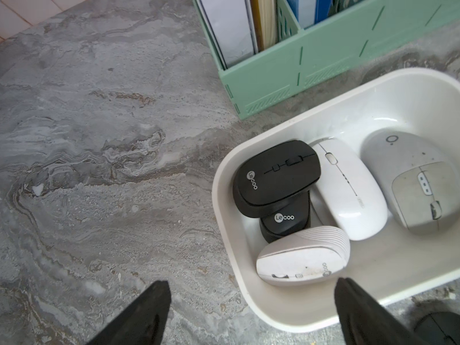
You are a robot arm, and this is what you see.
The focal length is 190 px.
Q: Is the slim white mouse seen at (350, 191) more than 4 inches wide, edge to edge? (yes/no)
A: No.
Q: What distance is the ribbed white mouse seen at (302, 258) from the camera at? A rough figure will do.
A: Roughly 7 inches.
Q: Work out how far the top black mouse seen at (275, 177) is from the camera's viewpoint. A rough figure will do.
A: It's roughly 7 inches from the lens.
